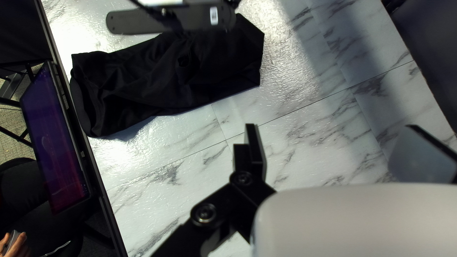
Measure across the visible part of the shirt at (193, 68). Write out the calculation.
Actual span ≈ 45.4 cm
Endpoints: (74, 98), (262, 52)
Apparent span = sqrt((262 - 74)^2 + (98 - 52)^2) = 194 px
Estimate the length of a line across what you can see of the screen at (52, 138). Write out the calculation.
Actual span ≈ 34.0 cm
Endpoints: (35, 79), (72, 205)
Apparent span = sqrt((72 - 35)^2 + (205 - 79)^2) = 131 px
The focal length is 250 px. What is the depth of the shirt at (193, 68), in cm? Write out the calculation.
Distance = focal length * actual span / apparent span = 250 * 45.4 / 194 = 58.5 cm
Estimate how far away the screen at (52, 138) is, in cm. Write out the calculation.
Distance = focal length * actual span / apparent span = 250 * 34.0 / 131 = 64.9 cm
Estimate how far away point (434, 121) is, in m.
0.55
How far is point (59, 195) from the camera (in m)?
0.60
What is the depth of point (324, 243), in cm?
6.4
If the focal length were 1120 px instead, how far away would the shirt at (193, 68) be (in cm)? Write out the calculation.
Distance = focal length * actual span / apparent span = 1120 * 45.4 / 194 = 262.1 cm
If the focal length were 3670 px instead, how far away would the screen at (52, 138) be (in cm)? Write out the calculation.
Distance = focal length * actual span / apparent span = 3670 * 34.0 / 131 = 952.5 cm
